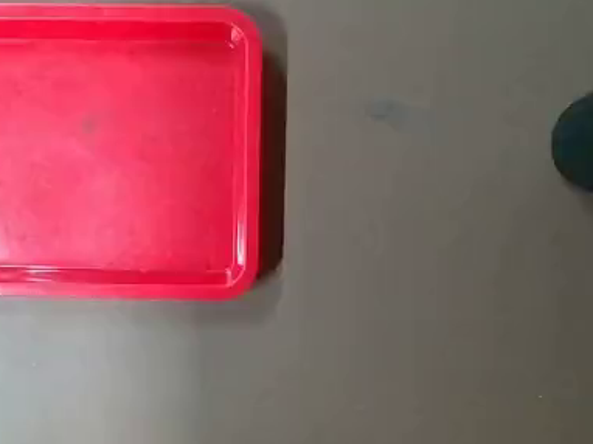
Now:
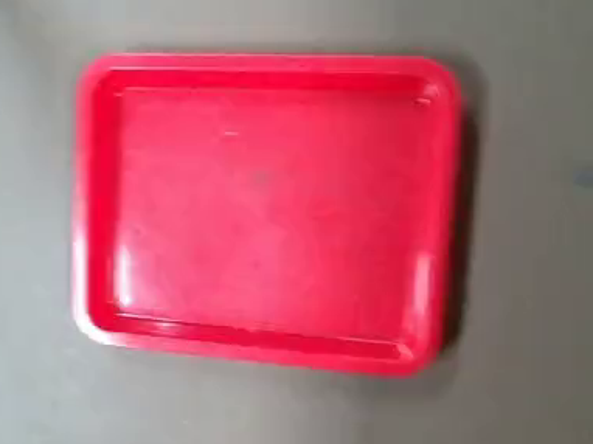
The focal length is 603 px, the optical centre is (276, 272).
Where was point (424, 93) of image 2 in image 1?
[231, 39]
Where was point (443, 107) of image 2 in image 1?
[248, 52]
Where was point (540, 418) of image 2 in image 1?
[355, 325]
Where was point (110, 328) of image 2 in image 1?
out of view
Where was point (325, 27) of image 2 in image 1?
out of view
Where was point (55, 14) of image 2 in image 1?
out of view
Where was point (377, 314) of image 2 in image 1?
[207, 245]
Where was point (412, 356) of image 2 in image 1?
[237, 278]
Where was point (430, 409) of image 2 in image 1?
[261, 327]
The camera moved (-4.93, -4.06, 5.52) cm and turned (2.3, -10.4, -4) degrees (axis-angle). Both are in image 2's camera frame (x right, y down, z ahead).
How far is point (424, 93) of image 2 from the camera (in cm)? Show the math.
In image 1: (231, 39)
Lens distortion: small
Without the rotation = (231, 39) rotated by (-2.3, 10.4, 4) degrees = (356, 67)
Shift in x = 356 - 424 = -68 px
Pixels from centre = 356 - 276 = 80 px
Depth = (focal length * move right - pixels from centre * move ahead) / shift = (603 * (-4.93) - 80 * 5.52) / (-68) = (-2972.79 - 441.6) / (-68) = -3414.39 / (-68) = 50.2 cm
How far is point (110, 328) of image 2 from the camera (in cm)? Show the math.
In image 1: out of view, so can't triangulate
Depth by eye ≈ 56.6 cm
